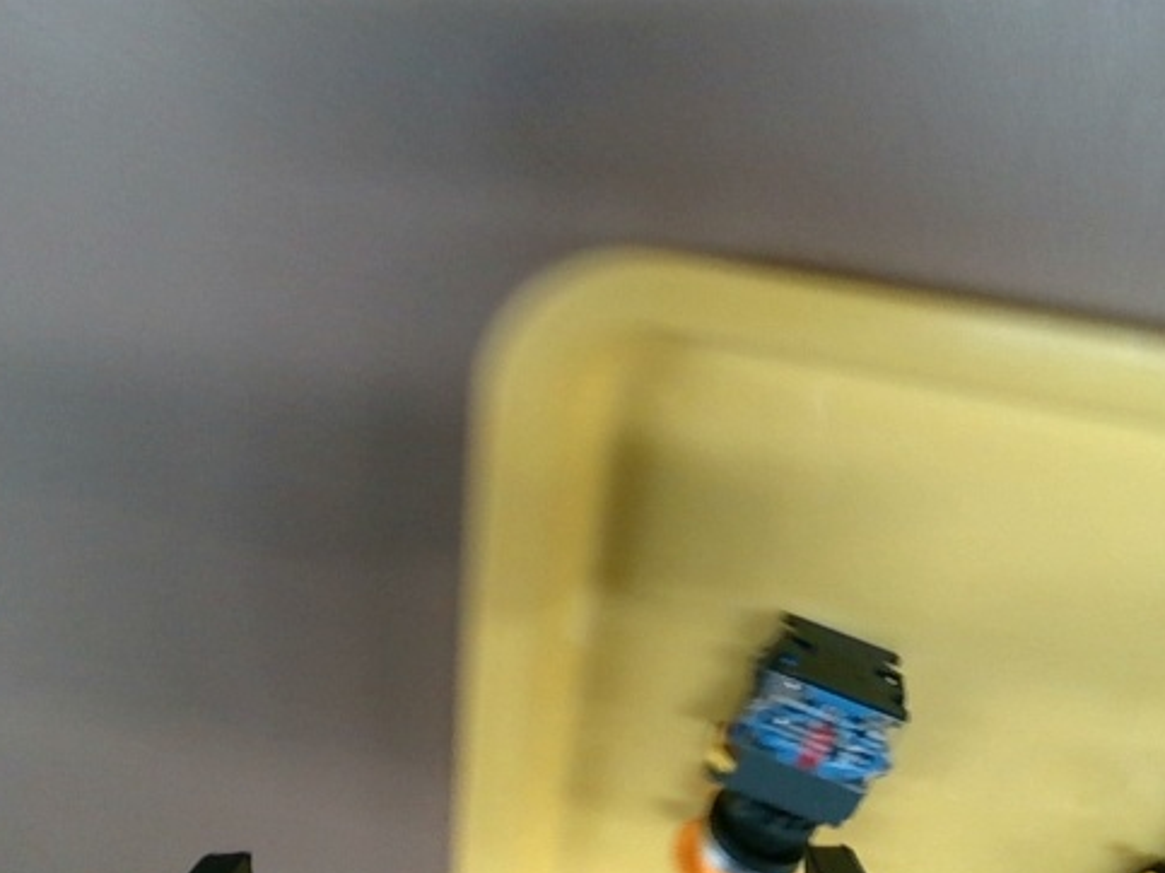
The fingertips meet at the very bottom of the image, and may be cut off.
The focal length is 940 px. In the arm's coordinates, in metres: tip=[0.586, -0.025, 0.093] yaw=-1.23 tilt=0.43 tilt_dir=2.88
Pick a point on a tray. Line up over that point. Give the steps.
Tray: at (490, 666)
Going straight down, the gripper lands at: (643, 579)
Gap right in the picture: about -0.035 m
Gap up in the picture: about -0.016 m
Picture right, in the arm's axes = (cos(yaw), sin(yaw)) = (cos(-1.23), sin(-1.23)) = (0.334, -0.942)
Picture up, in the arm's axes = (-sin(yaw), cos(yaw)) = (0.942, 0.334)
Move = gap right * picture right + gap up * picture up = -0.035 * (0.334, -0.942) + (-0.016) * (0.942, 0.334) = (-0.027, 0.028) m
New position = tip + move = (0.586, -0.025) + (-0.027, 0.028) = (0.559, 0.003) m
Distance to move = sqrt((-0.027)^2 + 0.028^2) = 0.039 m
Already lined up (within 0.02 m)? 0.039 >= 0.02, so no
